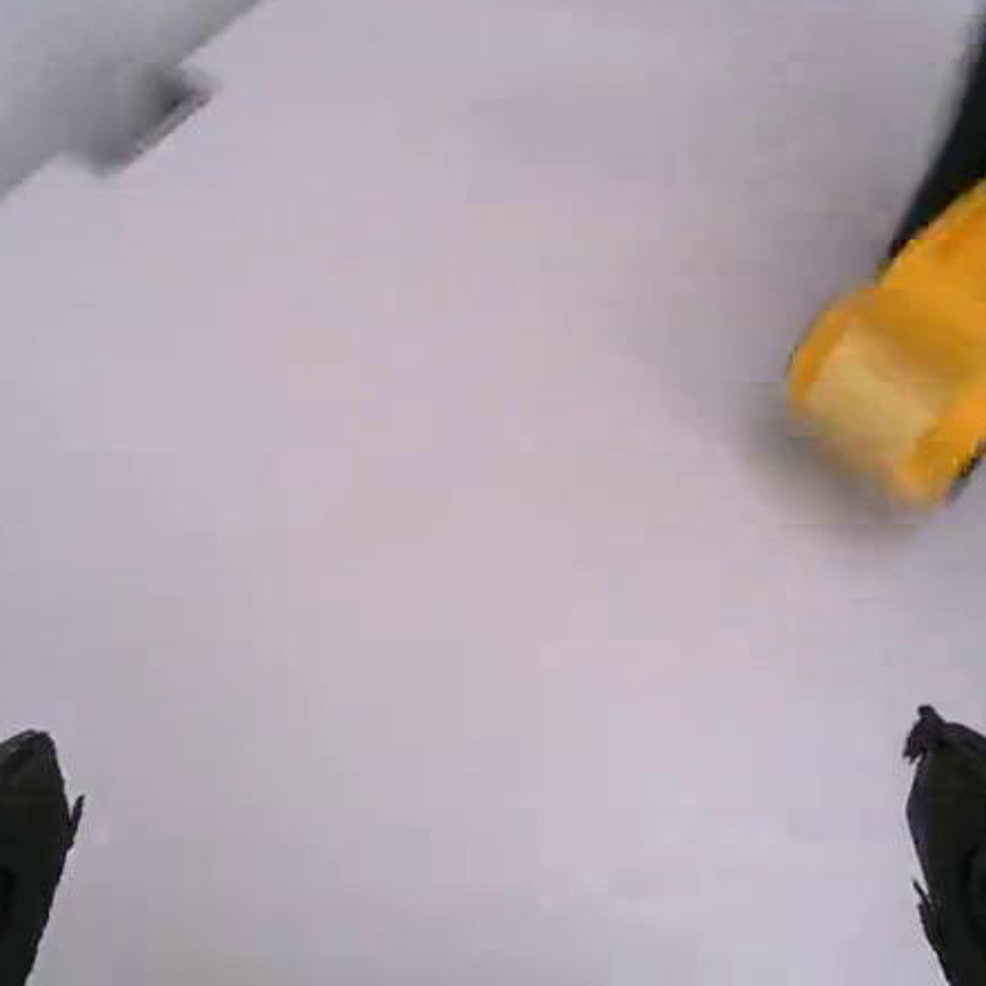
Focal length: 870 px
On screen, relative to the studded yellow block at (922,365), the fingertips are lower.
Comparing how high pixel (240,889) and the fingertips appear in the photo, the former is lower.
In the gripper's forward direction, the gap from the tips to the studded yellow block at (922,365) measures 0.140 meters.
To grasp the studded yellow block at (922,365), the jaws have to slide right.
